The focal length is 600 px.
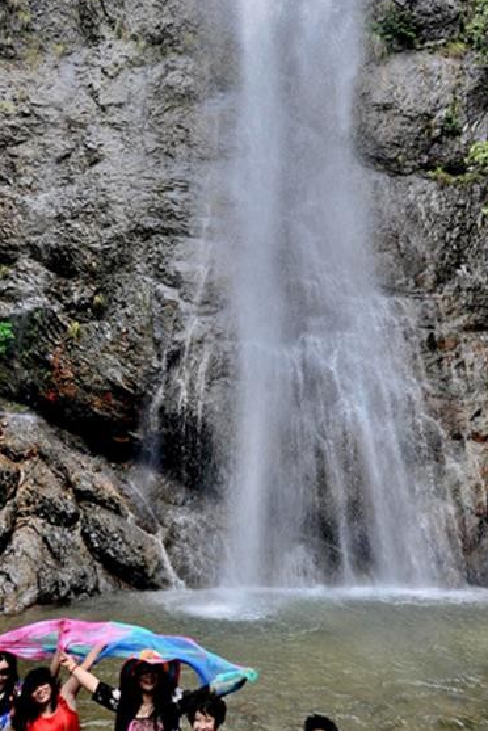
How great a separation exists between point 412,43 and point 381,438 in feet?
38.2

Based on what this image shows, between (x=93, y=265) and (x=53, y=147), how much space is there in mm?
3401

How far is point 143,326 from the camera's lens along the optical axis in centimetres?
1256

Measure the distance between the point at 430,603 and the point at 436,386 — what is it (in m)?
4.45

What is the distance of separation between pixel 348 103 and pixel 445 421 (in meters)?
9.64

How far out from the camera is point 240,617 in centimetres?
868

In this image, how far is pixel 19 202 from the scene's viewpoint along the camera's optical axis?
1341cm

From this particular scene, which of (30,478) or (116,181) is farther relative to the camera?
(116,181)

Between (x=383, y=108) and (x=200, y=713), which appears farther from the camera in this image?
(x=383, y=108)

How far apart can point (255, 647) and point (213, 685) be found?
451 cm

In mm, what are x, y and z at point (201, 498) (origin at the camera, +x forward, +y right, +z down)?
(11649, -803, 2438)

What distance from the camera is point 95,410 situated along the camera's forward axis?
1192cm

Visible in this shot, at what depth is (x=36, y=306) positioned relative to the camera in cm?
1263

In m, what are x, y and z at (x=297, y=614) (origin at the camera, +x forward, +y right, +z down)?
(8.96, 0.77, 3.53)

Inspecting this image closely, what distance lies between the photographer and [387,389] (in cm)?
1260

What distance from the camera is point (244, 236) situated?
14.6 metres

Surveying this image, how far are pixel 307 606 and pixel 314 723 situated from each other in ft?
23.0

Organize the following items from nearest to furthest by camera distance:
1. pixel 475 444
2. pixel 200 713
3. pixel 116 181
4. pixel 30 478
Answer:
1. pixel 200 713
2. pixel 30 478
3. pixel 475 444
4. pixel 116 181

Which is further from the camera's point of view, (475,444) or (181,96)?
(181,96)

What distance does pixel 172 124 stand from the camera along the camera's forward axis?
1494 centimetres

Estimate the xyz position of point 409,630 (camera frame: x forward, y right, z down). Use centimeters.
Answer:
(827, 221, 347)

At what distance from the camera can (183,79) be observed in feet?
50.7

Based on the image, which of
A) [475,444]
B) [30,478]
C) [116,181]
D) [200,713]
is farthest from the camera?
[116,181]
